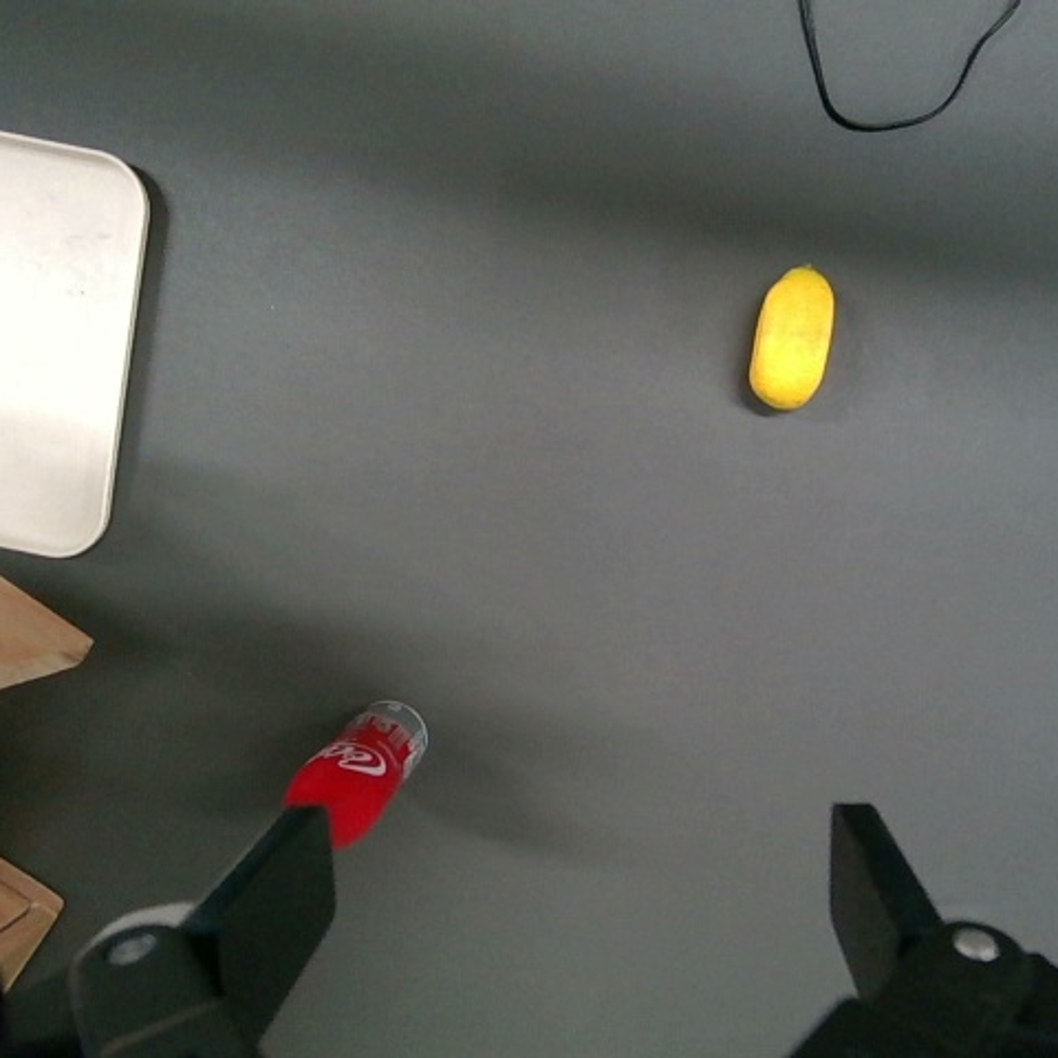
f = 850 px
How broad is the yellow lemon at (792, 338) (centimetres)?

4.8 centimetres

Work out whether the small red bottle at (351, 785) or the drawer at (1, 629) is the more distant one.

the small red bottle

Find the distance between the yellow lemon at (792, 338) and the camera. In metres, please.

0.514 metres

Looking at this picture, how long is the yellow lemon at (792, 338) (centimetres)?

9.1 centimetres

